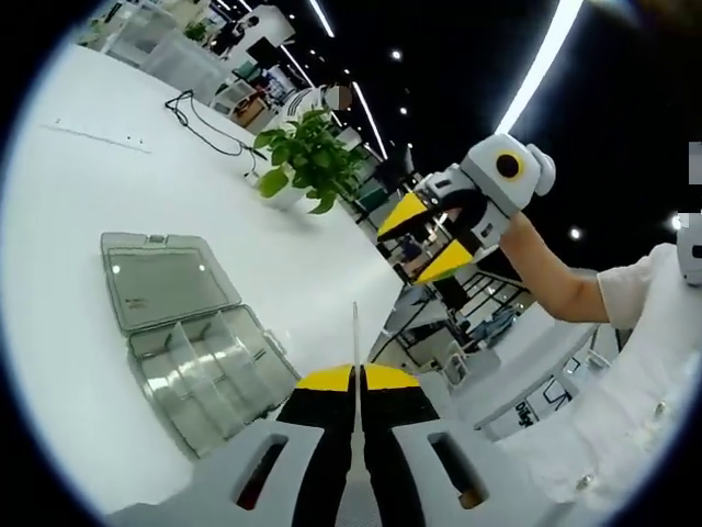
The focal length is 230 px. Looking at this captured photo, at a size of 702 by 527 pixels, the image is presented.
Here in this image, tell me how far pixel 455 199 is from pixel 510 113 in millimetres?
2411

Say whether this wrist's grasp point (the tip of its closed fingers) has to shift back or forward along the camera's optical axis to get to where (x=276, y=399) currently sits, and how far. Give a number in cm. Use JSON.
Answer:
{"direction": "forward", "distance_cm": 8.0}

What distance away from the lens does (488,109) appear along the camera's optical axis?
230.3cm

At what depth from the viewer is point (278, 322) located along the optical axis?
0.342 m

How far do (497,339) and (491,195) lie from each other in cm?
276.9

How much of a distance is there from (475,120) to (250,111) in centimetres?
399.0

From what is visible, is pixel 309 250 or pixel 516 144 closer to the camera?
pixel 516 144

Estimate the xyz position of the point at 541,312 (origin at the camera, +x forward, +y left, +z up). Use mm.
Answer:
(1979, -2125, -579)

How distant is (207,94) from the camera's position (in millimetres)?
673

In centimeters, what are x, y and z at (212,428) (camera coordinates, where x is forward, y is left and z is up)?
(14.0, 13.3, -15.4)

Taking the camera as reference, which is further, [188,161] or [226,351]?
[188,161]

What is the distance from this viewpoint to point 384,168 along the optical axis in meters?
2.059

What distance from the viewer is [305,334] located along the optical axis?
37.7cm

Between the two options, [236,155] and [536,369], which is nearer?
[236,155]

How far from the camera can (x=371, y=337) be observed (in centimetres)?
58.5

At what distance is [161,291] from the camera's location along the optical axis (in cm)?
17.1

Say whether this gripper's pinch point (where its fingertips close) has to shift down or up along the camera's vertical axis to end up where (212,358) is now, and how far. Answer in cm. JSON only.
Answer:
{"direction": "down", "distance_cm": 4.6}

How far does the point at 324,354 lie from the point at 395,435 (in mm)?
354

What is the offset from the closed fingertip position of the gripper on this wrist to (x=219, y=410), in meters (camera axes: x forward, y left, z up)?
(0.047, 0.137, -0.087)

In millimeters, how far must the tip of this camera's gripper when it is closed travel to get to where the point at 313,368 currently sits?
249

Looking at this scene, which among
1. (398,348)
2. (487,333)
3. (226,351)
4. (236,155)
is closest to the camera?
(226,351)

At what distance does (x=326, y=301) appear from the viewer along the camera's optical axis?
0.530 metres

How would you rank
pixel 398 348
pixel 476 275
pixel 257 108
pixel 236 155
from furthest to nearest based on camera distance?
pixel 476 275 > pixel 257 108 > pixel 398 348 > pixel 236 155

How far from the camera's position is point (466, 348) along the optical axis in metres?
2.474

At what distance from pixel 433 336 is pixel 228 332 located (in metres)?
2.869

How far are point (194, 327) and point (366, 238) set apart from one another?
1.604 metres

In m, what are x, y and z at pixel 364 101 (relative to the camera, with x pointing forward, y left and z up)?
(4.350, -0.192, 3.650)
